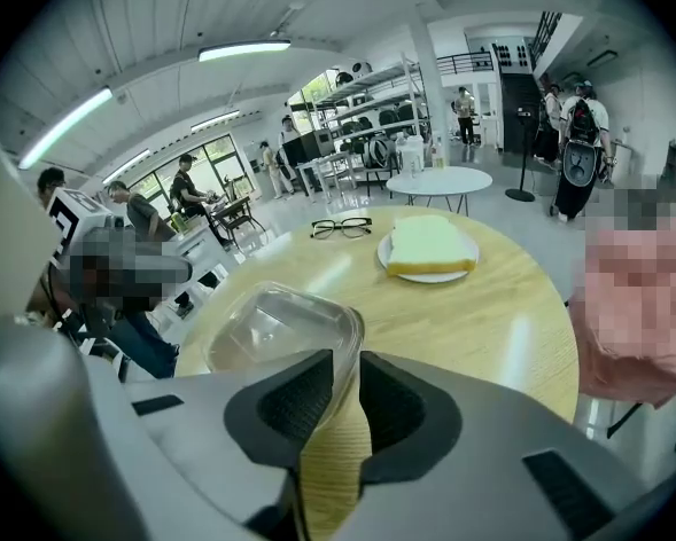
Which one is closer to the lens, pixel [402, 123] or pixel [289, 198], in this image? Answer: pixel [402, 123]
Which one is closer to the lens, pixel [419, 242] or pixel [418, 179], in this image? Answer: pixel [419, 242]
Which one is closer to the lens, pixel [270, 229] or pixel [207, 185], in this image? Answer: pixel [270, 229]
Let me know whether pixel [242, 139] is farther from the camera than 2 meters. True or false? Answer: true
